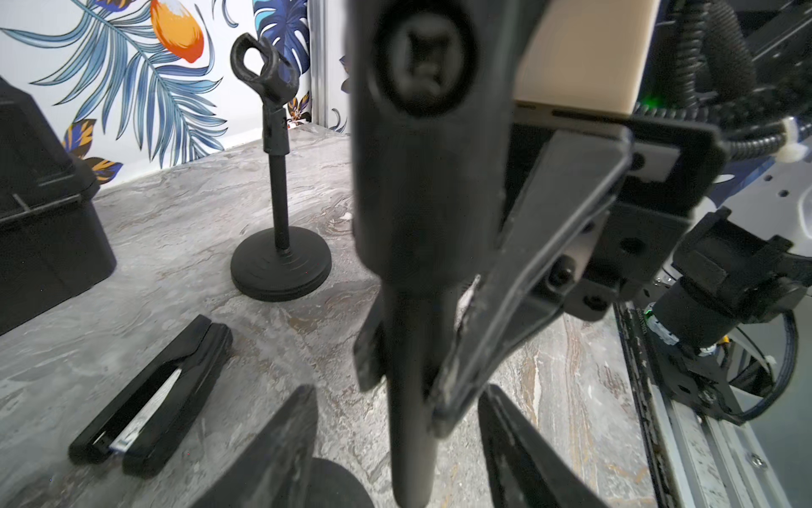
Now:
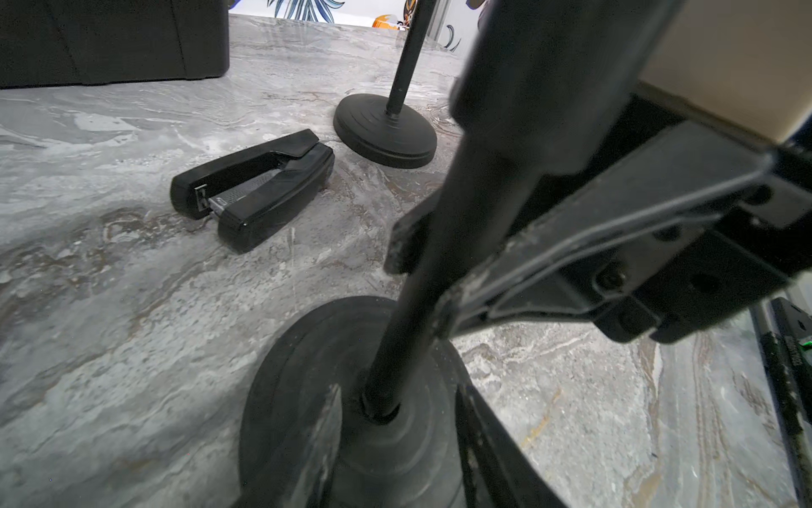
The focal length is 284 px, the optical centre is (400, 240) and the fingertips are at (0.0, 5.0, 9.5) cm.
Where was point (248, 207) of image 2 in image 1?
[149, 437]
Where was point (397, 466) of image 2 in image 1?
out of view
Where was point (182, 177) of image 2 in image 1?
[80, 438]
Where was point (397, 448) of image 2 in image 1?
out of view
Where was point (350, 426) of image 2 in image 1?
out of view
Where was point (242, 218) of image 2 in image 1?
[145, 451]
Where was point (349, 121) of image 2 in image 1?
[243, 277]
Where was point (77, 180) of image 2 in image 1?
out of view
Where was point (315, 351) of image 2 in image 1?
out of view
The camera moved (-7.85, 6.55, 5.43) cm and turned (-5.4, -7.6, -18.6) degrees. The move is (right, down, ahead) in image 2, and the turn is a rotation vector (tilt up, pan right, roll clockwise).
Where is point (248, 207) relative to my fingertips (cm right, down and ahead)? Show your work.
In image 1: (149, 437)
Lens distortion: small, but non-square pixels can throw off triangulation
Depth by eye ≈ 15.9 cm
Right of the camera = (x - centre x) × depth / focal length = (248 - 400) × 15.9 / 284 = -8.5 cm
Down from the camera = (y - centre y) × depth / focal length = (207 - 240) × 15.9 / 284 = -1.8 cm
From the fingertips = (right, down, depth) - fingertips = (-8.5, -1.8, 15.9) - (0.0, 5.0, 9.5) = (-8.5, -6.8, 6.4) cm
Would the fingertips close on that exact spot? no
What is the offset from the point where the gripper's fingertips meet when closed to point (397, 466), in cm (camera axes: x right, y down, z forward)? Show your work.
In image 1: out of view, so can't triangulate
Depth by eye ≈ 11.3 cm
Right of the camera ≈ -0.1 cm
Down from the camera ≈ 8.4 cm
From the fingertips = (right, down, depth) - fingertips = (-0.1, 8.4, 11.3) - (0.0, 5.0, 9.5) = (-0.1, 3.4, 1.8) cm
Would the fingertips close on that exact spot? no
